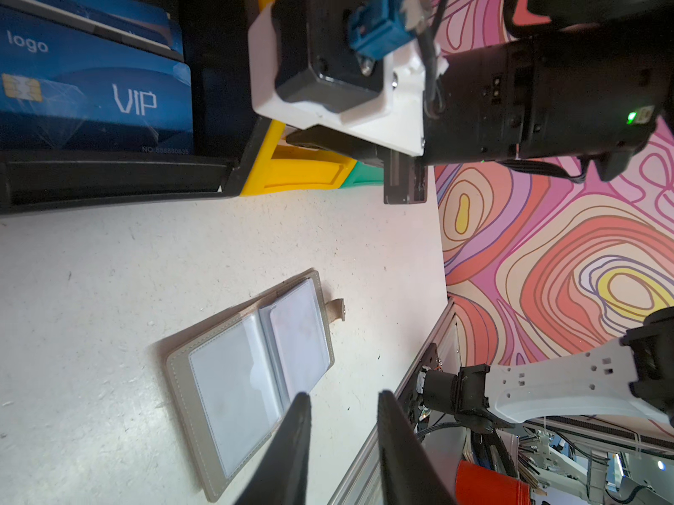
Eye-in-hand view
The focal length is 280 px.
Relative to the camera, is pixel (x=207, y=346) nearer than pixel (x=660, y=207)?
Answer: Yep
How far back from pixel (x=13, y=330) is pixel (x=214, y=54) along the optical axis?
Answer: ~1.5 inches
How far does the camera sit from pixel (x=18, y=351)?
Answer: ~5.3 inches
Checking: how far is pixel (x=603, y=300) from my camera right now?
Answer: ~22.9 inches
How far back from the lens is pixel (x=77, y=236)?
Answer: ~5.9 inches
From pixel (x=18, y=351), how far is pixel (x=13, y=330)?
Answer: ~0.4 inches
